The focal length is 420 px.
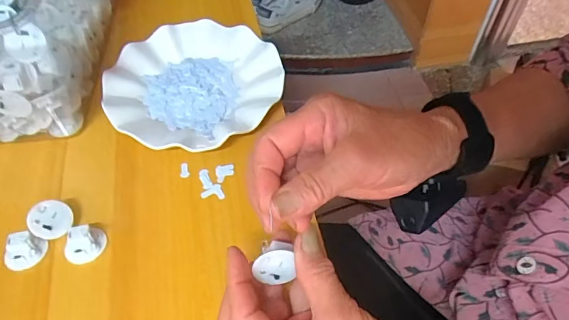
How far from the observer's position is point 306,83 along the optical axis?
1190 millimetres

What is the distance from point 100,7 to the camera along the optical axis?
503mm

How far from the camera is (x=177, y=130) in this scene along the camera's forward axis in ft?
1.347

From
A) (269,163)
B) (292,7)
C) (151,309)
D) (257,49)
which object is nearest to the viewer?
(269,163)

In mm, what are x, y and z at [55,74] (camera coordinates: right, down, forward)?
(-203, -75, 368)

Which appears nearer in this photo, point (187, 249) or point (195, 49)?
point (187, 249)

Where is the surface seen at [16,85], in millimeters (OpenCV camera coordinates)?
(-226, -63, 352)

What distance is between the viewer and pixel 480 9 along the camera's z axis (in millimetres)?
1076

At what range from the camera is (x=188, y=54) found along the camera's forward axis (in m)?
0.489

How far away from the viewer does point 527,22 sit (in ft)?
4.259

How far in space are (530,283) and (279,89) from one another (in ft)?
0.891

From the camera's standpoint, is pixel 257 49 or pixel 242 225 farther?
pixel 257 49

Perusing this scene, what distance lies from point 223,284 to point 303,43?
0.994 meters

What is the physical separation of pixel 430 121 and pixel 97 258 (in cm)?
27.7

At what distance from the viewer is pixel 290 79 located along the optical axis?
1.185m

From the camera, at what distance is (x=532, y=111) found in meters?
0.327

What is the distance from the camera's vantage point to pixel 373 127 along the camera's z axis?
0.251 metres

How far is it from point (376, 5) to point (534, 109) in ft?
3.596

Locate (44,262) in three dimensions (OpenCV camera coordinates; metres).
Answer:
(-0.194, 0.083, 0.337)

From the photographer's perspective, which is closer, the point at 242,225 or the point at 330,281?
the point at 330,281

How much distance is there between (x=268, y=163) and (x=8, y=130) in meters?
0.298

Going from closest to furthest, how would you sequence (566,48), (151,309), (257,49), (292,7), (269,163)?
(269,163)
(151,309)
(566,48)
(257,49)
(292,7)

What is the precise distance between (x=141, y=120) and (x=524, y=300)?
36.3 cm
